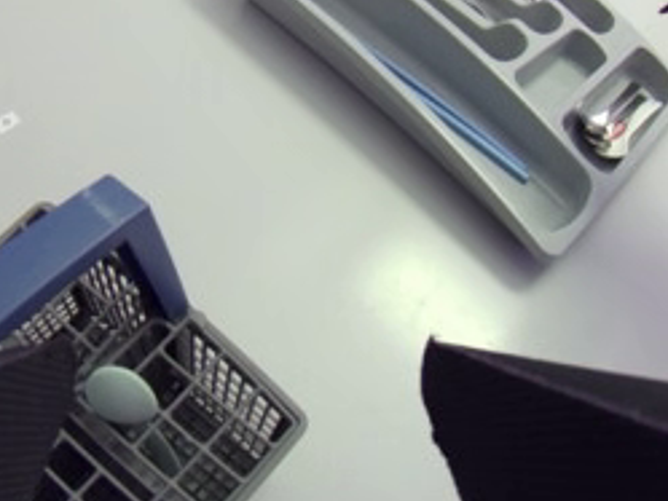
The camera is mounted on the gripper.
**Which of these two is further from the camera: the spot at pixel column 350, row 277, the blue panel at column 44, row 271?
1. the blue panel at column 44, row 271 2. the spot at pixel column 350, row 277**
2

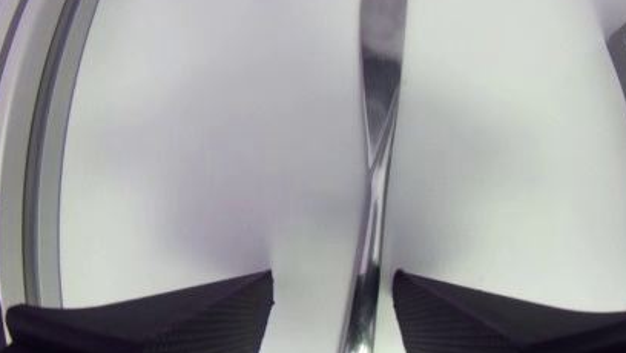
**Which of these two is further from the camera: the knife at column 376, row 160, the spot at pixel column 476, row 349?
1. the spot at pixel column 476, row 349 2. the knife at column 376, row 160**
2

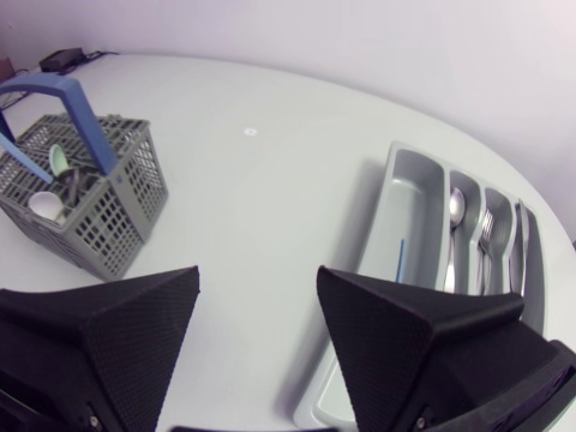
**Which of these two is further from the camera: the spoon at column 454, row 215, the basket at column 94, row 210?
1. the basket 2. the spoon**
2

